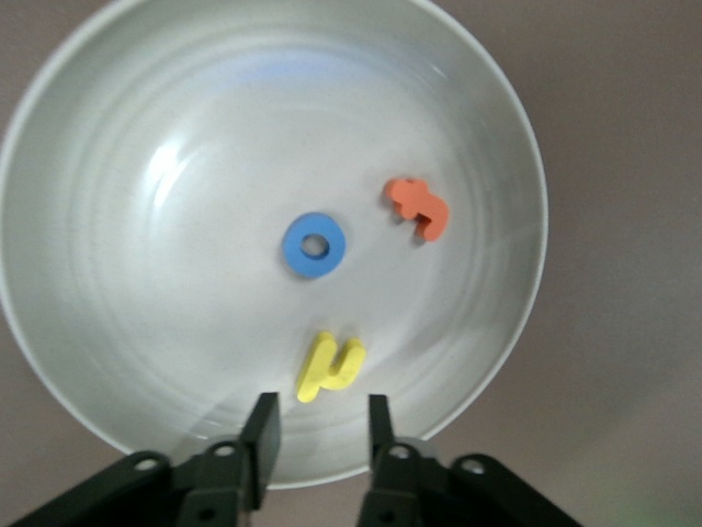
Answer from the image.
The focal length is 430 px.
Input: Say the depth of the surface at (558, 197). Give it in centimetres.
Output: Somewhere near 20.0 cm.
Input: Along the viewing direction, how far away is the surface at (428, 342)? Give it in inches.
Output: Depth: 8.0 in.
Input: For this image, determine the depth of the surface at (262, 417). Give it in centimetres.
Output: Roughly 13.8 cm from the viewpoint.
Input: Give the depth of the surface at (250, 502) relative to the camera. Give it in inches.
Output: The surface at (250, 502) sits about 4.6 in away.
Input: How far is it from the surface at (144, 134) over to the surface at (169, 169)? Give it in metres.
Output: About 0.014 m apart.
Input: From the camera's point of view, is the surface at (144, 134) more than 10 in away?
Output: no
